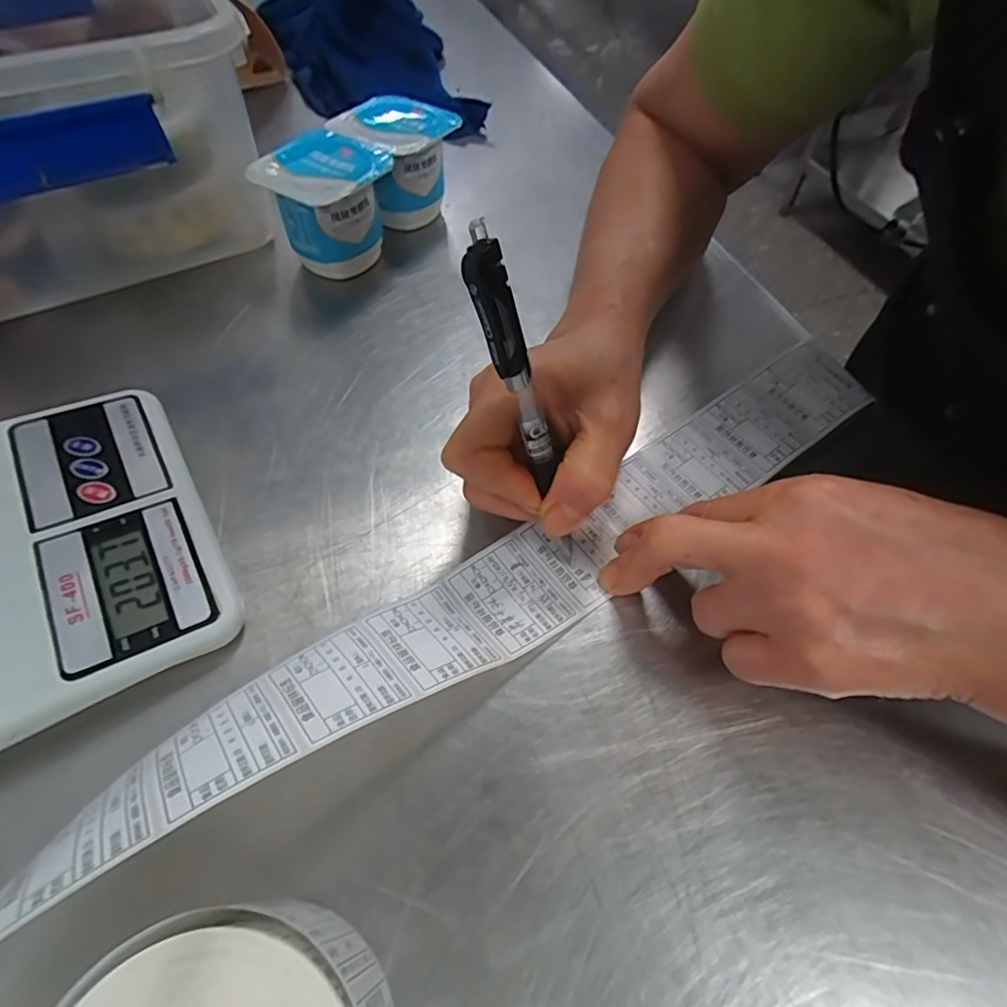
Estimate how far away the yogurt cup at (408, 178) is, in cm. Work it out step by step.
Edges: (325, 124), (461, 123)
Physical size ≈ 9.3 cm
Apparent size = √((461 − 325)² + (124 − 123)²) = 136 px
Focal length ≈ 560 px
Distance = focal length × physical size / apparent size = 560 × 9.3 / 136 = 38.3 cm
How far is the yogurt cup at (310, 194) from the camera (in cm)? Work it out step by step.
Edges: (322, 127), (323, 278)
Physical size ≈ 9.7 cm
Apparent size = √((323 − 322)² + (278 − 127)²) = 151 px
Distance = focal length × physical size / apparent size = 560 × 9.7 / 151 = 36.0 cm
